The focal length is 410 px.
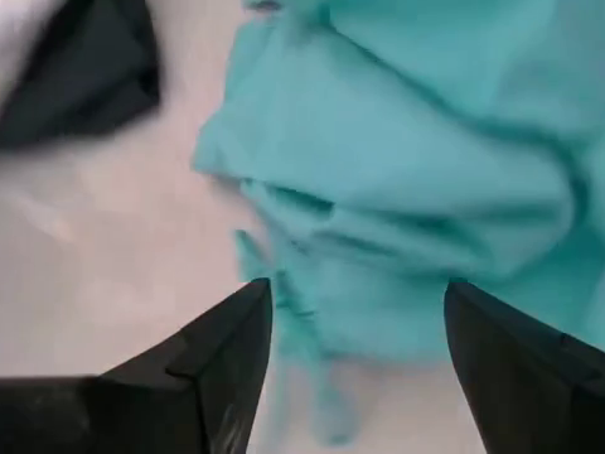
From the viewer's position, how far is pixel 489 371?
3.13 inches

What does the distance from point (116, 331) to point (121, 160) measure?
12.5cm

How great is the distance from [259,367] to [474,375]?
4.7cm

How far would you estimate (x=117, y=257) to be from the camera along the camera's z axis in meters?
0.292

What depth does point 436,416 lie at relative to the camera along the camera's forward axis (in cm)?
19.9

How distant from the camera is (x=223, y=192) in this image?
27.5 centimetres

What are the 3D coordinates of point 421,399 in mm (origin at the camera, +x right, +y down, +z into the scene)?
(60, 87, 203)

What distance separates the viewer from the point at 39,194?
1.091ft

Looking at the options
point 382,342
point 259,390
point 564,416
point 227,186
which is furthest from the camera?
point 227,186

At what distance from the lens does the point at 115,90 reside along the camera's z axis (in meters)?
0.296

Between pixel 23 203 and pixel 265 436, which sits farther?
pixel 23 203

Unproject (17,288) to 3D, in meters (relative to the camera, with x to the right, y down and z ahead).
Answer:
(-0.218, 0.047, 0.318)

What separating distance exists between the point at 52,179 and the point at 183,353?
325 millimetres

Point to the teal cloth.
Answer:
(419, 189)

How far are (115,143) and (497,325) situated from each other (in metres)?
0.311

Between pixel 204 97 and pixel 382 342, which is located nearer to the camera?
pixel 382 342

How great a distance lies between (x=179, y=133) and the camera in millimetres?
299

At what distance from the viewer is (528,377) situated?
0.067m
